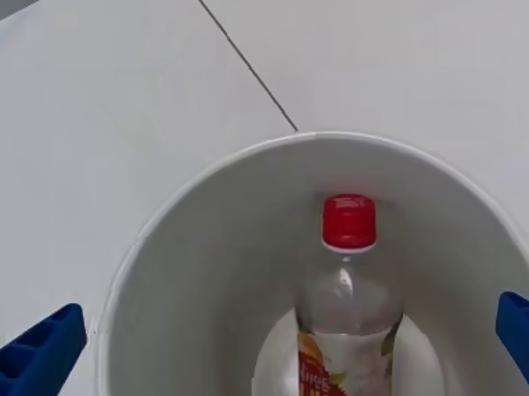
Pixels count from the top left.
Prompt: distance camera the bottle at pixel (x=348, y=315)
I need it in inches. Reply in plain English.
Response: From where the picture was taken, the bottle at pixel (x=348, y=315) is about 12.2 in away.

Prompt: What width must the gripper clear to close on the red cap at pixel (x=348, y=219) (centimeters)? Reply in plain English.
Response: To grasp the red cap at pixel (x=348, y=219), the gripper must open about 3.0 cm.

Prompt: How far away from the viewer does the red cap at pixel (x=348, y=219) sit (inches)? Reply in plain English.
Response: The z-distance from the camera to the red cap at pixel (x=348, y=219) is 12.4 in.

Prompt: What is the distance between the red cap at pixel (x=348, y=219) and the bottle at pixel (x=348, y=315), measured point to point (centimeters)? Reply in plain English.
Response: The red cap at pixel (x=348, y=219) and the bottle at pixel (x=348, y=315) sit about 5.4 cm from each other.

